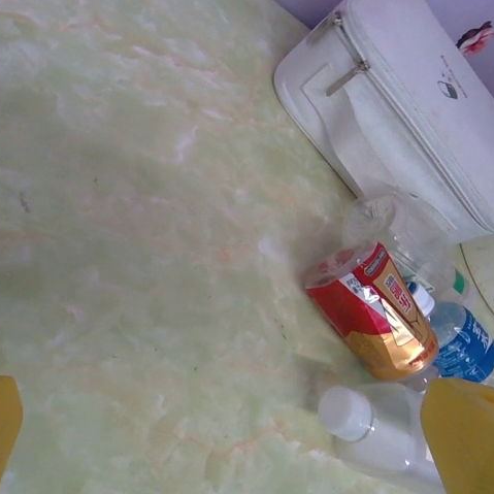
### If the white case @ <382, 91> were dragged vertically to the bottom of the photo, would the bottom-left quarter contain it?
no

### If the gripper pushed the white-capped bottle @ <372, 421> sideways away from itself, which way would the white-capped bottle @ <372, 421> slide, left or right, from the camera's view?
right

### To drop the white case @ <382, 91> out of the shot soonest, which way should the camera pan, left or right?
left

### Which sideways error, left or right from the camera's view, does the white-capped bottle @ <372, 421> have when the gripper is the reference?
right

